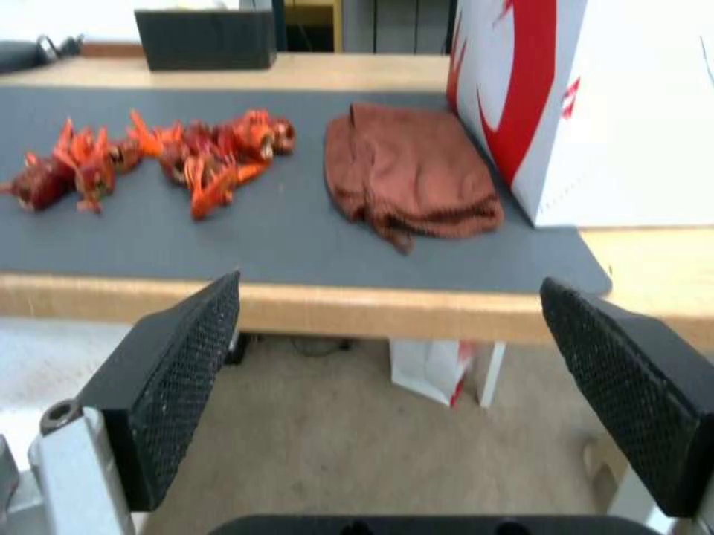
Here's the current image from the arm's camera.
The black tissue box at pixel column 205, row 36 and the rust-red towel at pixel column 410, row 175 sit about 536 mm from each other.
The range from the camera to the spot at column 404, row 284 is 245 mm.
Measured point to point, the spot at column 201, row 455 and the spot at column 404, row 284 are 1003 mm apart.
